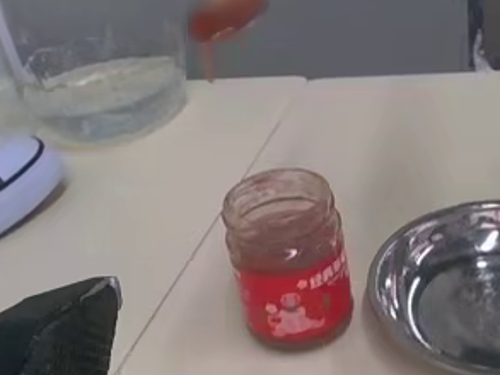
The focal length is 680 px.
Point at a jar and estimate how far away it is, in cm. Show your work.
Location: (287, 259)
Edge pixels: (273, 168), (303, 348)
Size in the image = sqrt((303 - 273)**2 + (348 - 168)**2) = 182 px
Real size ~ 9.2 cm
Distance from the camera = focal length * real size / size in the image = 680 * 9.2 / 182 = 34.4 cm
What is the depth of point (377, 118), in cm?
57.5
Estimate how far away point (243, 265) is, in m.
0.323
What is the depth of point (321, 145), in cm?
54.7
